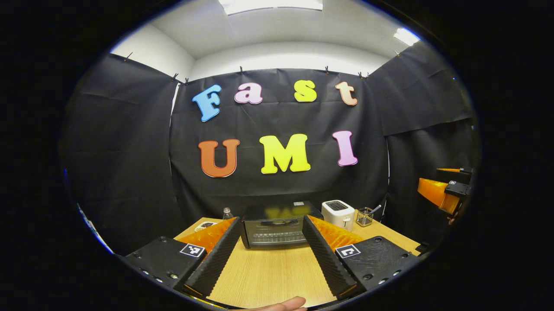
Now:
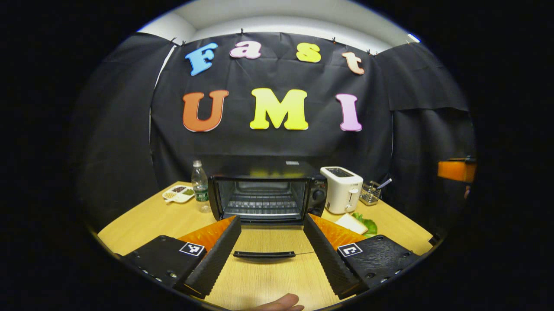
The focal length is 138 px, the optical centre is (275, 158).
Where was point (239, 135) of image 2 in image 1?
[252, 179]
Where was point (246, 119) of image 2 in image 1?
[257, 166]
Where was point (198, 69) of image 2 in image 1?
[207, 115]
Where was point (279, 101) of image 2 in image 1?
[284, 147]
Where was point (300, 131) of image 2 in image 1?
[304, 172]
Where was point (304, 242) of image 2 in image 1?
[311, 259]
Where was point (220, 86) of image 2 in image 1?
[231, 134]
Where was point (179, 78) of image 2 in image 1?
[191, 123]
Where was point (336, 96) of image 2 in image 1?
[333, 134]
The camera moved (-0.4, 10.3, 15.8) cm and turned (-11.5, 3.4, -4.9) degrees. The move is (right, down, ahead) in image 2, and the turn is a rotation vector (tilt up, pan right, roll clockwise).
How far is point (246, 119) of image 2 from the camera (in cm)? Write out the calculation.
Same point in image 1: (257, 166)
Lens distortion: too large to triangulate
Depth ≈ 73.3 cm
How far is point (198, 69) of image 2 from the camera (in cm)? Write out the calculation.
Same point in image 1: (207, 115)
Lens distortion: too large to triangulate
Depth ≈ 63.0 cm
